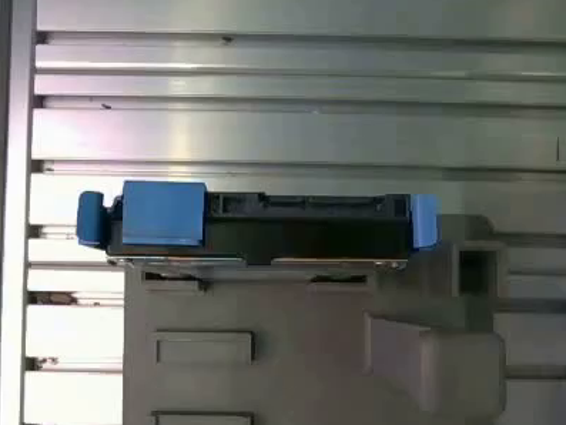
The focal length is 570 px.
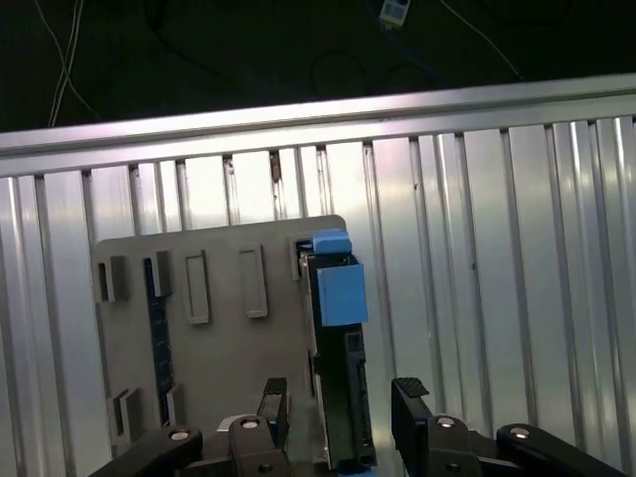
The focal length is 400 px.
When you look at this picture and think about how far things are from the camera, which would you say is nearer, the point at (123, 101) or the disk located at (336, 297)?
disk located at (336, 297)
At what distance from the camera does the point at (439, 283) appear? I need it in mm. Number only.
337
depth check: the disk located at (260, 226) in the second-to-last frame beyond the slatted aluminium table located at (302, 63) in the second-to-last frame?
No
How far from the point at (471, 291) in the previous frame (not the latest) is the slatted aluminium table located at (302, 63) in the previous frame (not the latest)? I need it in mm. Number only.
168
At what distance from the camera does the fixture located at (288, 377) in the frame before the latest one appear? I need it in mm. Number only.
322
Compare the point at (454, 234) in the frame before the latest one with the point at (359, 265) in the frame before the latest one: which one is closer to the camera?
point at (359, 265) in the frame before the latest one
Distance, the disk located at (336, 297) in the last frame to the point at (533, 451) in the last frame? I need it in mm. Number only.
93
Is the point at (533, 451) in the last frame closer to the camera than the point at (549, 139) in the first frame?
Yes
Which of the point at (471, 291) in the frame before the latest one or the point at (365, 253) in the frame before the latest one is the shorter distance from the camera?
point at (365, 253) in the frame before the latest one
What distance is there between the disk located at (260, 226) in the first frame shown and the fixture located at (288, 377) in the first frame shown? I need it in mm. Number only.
163
